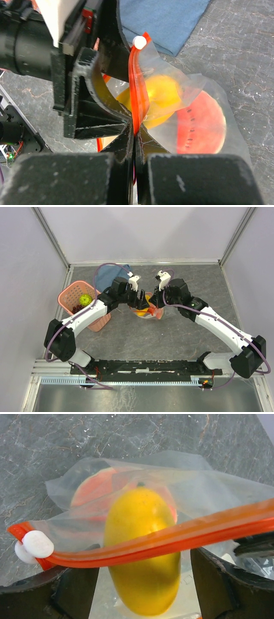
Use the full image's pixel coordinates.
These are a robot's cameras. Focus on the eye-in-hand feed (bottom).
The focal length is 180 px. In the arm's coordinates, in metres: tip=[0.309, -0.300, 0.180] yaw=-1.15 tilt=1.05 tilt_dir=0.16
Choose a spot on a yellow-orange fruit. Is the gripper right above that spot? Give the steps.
Yellow-orange fruit: pixel (144, 585)
Spot straight below the gripper: (144, 546)
Offset right in the picture: about -0.009 m
Offset up in the picture: about -0.027 m
Picture right, in the arm's axes = (cos(yaw), sin(yaw)) = (cos(-1.15), sin(-1.15)) = (0.408, -0.913)
Picture up, in the arm's axes = (-sin(yaw), cos(yaw)) = (0.913, 0.408)
Move = offset right * picture right + offset up * picture up = -0.009 * (0.408, -0.913) + (-0.027) * (0.913, 0.408) = (-0.028, -0.003) m
Goal = tip + move = (0.309, -0.300) + (-0.028, -0.003) = (0.281, -0.303) m
Length of the move = sqrt((-0.028)^2 + (-0.003)^2) = 0.028 m
Lined up (within 0.02 m)? 0.028 >= 0.02, so no
